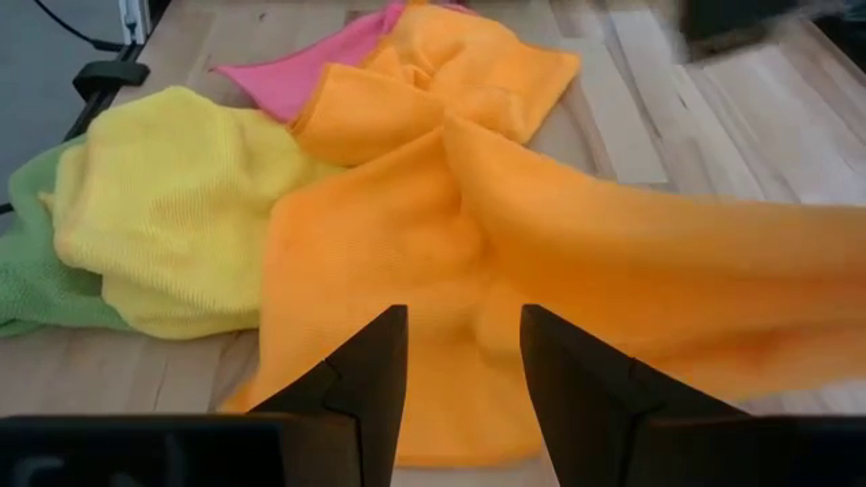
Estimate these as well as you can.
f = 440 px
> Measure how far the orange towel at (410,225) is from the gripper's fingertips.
I estimate 16.9 centimetres.
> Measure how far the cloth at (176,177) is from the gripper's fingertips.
I estimate 23.2 centimetres.
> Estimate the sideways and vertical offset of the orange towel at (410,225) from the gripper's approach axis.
The gripper should go 2.3 centimetres to the left and 2.8 centimetres down.
